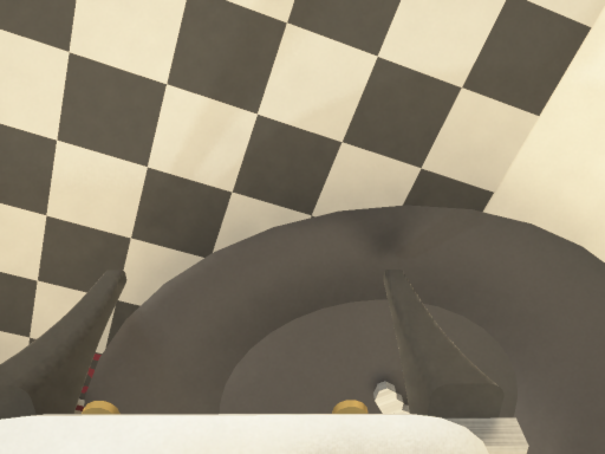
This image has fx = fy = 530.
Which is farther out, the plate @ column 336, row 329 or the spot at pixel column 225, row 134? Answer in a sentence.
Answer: The plate @ column 336, row 329, it's more distant.
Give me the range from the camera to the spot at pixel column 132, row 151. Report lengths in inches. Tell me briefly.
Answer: 5 inches, roughly.
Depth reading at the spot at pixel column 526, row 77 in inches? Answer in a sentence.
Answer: That's 5 inches.
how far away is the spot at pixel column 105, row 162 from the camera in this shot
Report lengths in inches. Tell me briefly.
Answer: 5 inches, roughly.
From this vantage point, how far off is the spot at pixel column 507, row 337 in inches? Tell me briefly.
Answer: Around 6 inches.
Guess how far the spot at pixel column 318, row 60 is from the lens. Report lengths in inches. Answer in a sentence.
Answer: The spot at pixel column 318, row 60 sits about 4 inches away.
